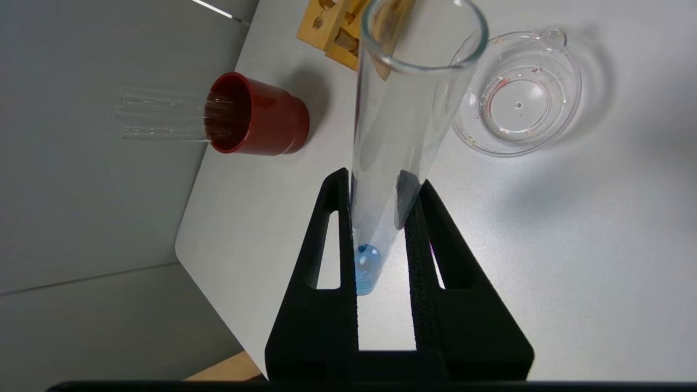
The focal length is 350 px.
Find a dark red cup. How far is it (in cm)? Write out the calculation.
Location: (267, 121)
Opposite edges: (205, 111), (308, 116)
Size in the image = √((308 − 205)² + (116 − 111)²) = 103 px
True size ≈ 11.1 cm
Depth = focal length × true size ÷ size in the image = 350 × 11.1 ÷ 103 = 37.7 cm
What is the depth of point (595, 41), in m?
0.25
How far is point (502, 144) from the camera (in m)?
0.29
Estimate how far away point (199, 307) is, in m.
0.74
